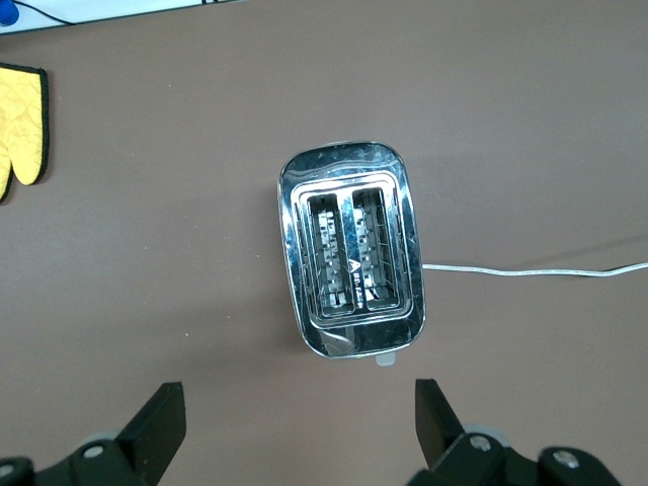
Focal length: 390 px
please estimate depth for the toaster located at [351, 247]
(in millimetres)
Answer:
About 446 millimetres.
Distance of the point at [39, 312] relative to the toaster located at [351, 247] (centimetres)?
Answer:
About 53.4 centimetres.
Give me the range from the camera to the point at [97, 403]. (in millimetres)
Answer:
About 632 millimetres.
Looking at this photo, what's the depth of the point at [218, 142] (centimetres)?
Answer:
About 62.6 centimetres.
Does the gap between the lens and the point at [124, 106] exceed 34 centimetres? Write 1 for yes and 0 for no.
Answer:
1
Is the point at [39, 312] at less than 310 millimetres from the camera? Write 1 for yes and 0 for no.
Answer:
0
